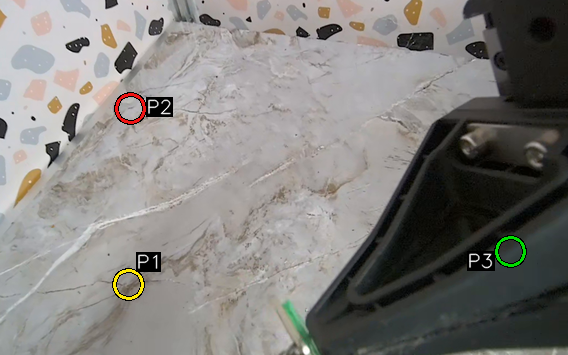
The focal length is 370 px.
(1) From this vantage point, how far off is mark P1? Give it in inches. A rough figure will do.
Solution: About 15 in
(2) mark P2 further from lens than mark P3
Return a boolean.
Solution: True
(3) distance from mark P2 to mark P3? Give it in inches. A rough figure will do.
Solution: About 23 in
